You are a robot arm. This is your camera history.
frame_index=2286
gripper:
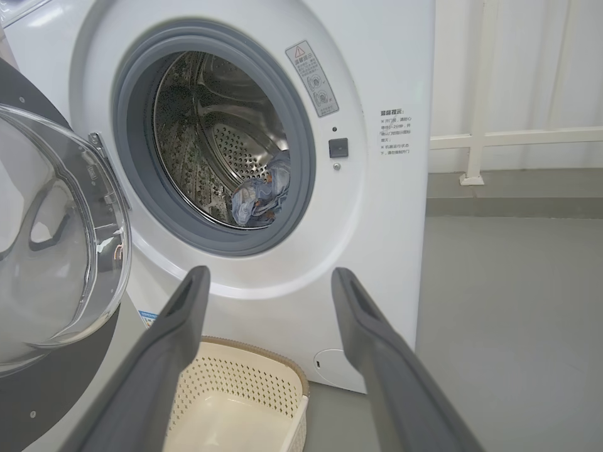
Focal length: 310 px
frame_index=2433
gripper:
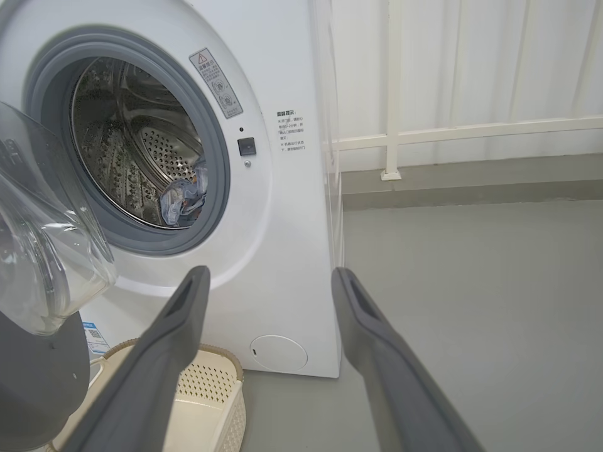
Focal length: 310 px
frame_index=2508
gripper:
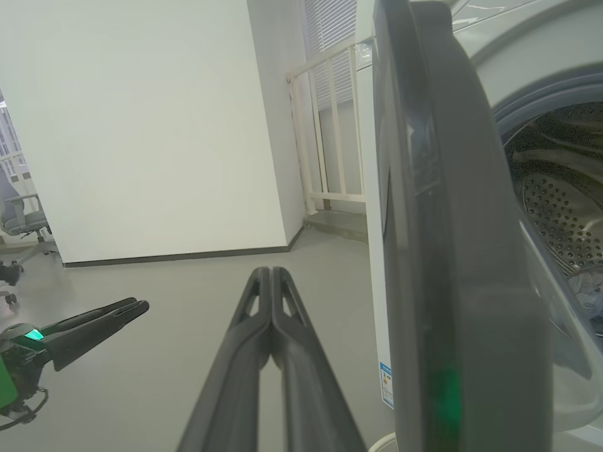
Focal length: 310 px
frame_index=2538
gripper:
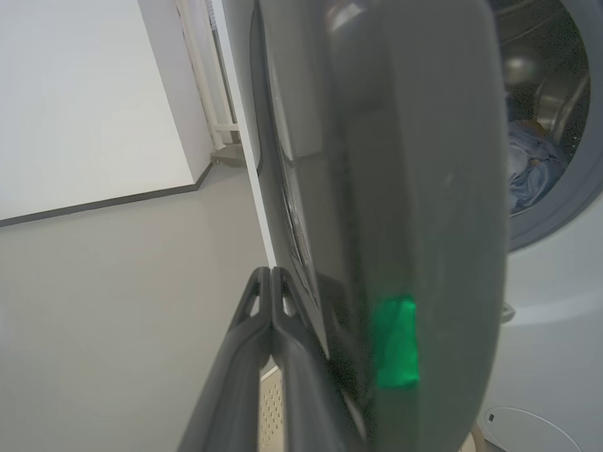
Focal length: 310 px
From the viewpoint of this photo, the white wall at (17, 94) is 49.1 inches away.
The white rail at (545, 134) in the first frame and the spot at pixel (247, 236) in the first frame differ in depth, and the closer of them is the spot at pixel (247, 236) in the first frame.
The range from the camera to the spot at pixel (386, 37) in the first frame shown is 11.1 inches.
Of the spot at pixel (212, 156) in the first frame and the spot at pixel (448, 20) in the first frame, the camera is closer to the spot at pixel (212, 156) in the first frame.
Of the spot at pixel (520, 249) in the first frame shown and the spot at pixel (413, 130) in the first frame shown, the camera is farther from the spot at pixel (520, 249) in the first frame shown.
